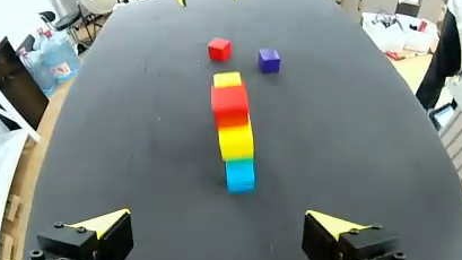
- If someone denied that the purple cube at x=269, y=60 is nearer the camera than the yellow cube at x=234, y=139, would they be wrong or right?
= right
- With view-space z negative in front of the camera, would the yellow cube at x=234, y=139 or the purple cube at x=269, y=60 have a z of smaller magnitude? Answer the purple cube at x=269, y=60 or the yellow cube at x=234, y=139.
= the yellow cube
